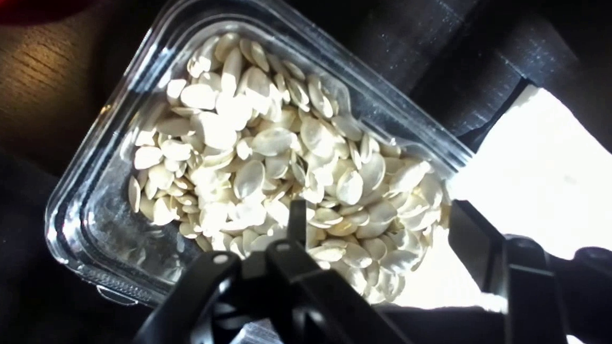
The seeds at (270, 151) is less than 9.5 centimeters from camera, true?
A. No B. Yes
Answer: A. No
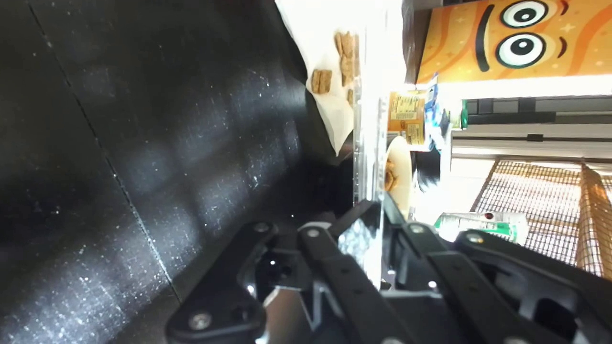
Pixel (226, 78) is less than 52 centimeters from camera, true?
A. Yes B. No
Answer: A. Yes
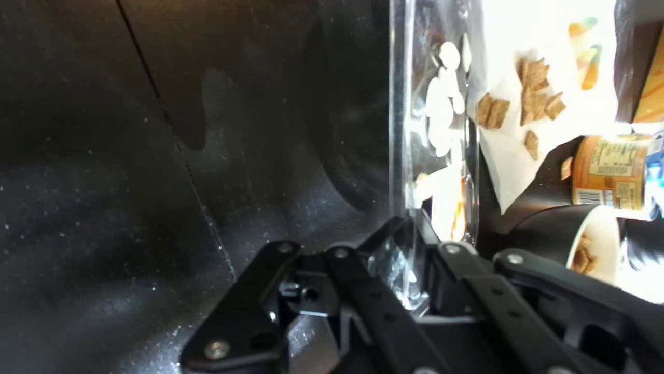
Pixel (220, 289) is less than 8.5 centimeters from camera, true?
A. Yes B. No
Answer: B. No
